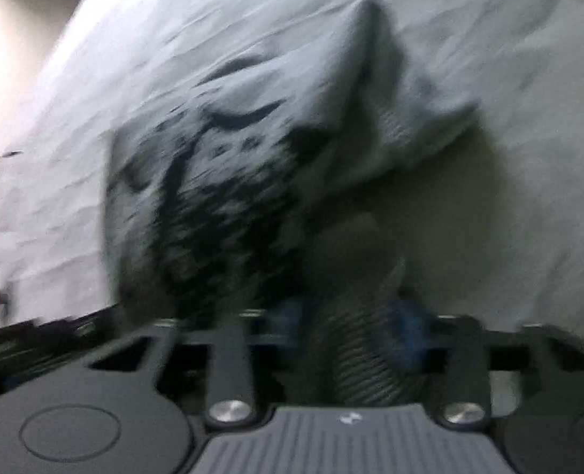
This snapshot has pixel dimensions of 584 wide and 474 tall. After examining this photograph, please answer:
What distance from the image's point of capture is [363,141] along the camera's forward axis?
0.457 feet

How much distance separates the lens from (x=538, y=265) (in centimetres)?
12.0

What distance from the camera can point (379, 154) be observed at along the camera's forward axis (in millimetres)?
138

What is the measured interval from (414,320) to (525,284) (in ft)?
0.177

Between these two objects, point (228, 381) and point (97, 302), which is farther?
point (97, 302)

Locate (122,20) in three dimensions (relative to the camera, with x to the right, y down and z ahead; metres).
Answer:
(-0.359, -0.419, 0.666)

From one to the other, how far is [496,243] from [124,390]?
0.128 metres

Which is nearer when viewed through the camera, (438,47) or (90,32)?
(438,47)

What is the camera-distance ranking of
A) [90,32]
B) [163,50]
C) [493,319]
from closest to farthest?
[493,319], [163,50], [90,32]

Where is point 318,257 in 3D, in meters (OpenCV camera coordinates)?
(0.009, 0.007, 0.140)

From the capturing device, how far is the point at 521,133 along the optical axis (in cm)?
14.0

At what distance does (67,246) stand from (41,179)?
0.250 m

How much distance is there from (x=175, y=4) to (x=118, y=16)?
0.347m

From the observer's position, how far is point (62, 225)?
1.268ft

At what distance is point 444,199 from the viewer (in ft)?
0.497

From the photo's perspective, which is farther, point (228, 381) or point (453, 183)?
point (453, 183)

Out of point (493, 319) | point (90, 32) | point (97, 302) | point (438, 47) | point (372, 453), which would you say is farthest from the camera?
point (90, 32)

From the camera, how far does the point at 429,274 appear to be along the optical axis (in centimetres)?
14.4

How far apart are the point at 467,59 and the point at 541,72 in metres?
0.039

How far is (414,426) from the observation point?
0.055 metres

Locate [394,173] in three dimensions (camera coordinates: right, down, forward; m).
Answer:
(0.045, -0.028, 0.170)

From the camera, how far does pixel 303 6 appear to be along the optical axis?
0.276 metres

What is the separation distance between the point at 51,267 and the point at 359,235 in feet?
1.206
